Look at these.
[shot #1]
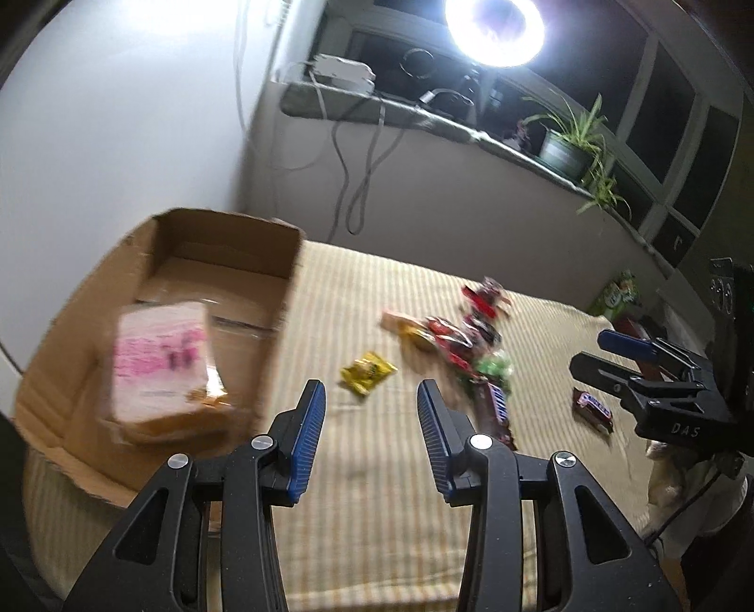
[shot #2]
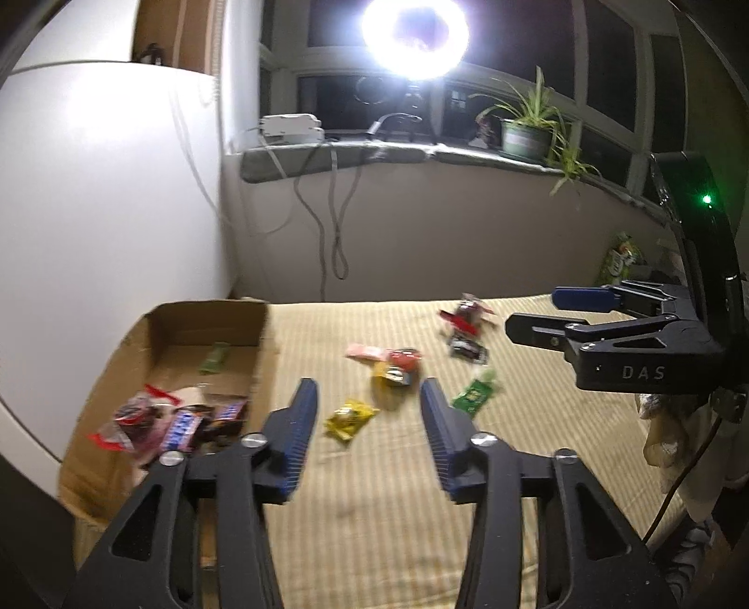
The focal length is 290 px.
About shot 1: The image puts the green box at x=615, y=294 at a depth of 74.7 centimetres.
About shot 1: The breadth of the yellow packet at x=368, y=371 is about 2.9 centimetres.
